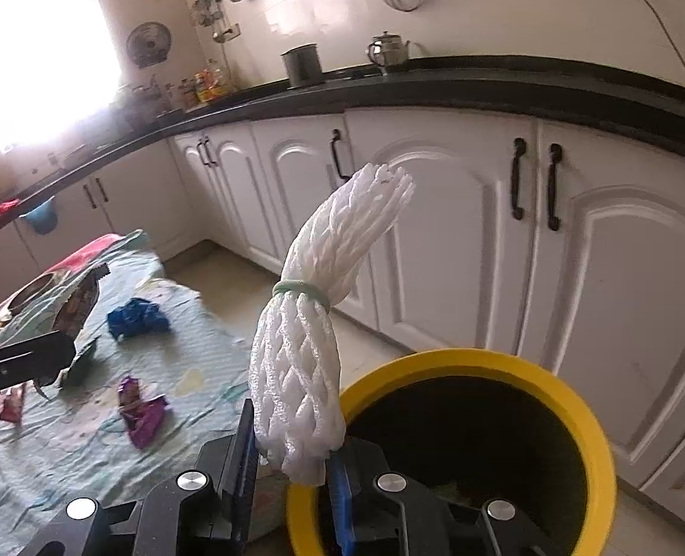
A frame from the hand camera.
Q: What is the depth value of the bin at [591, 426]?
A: approximately 24.0 cm
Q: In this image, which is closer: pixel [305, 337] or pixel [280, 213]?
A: pixel [305, 337]
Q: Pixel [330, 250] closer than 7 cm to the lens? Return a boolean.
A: false
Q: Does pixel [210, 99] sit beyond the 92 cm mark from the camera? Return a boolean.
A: true
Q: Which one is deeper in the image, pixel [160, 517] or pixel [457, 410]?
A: pixel [457, 410]
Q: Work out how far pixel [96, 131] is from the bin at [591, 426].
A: approximately 236.7 cm
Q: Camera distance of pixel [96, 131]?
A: approximately 164.7 cm
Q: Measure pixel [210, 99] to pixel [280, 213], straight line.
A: approximately 112.3 cm
